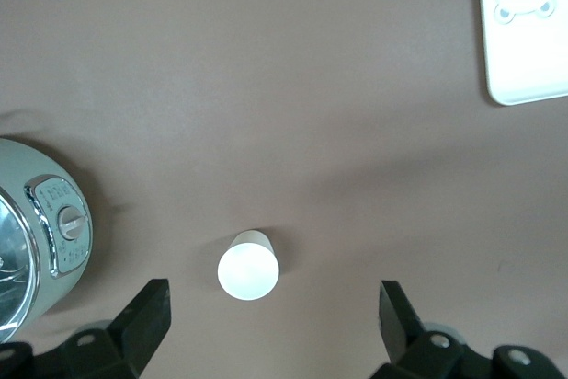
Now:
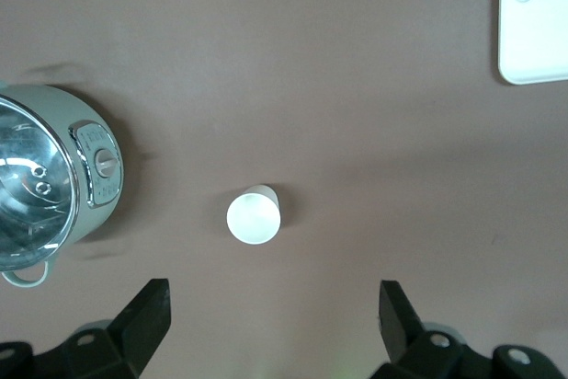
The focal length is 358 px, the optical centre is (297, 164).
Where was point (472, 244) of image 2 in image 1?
[479, 272]
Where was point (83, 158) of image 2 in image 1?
[43, 220]
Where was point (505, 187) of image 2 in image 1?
[505, 210]
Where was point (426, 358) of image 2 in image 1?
on the gripper
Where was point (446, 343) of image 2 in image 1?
on the gripper
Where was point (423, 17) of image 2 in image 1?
[409, 42]
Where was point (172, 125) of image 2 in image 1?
[147, 172]
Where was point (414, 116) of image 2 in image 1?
[409, 144]
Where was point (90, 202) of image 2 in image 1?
[54, 271]
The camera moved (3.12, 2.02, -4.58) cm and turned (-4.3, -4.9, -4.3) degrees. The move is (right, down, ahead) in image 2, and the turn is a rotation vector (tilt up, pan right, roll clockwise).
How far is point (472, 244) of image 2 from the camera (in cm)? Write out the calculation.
Match in image 1: (479, 272)
Lens distortion: small
Without the rotation = (479, 272) rotated by (4.3, 4.9, 4.3) degrees = (507, 262)
Shift in x = 507 − 472 = 35 px
Pixels from centre = 507 − 297 = 210 px
Depth = (focal length × move right − pixels from centre × move ahead) ÷ shift = (358 × 3.12 − 210 × (-4.58)) ÷ 35 = (1116.96 − (-961.8)) ÷ 35 = 2078.76 ÷ 35 = 59.4 cm
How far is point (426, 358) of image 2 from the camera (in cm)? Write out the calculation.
Match in image 1: it moves with the camera, so can't triangulate
Depth by eye ≈ 9.7 cm
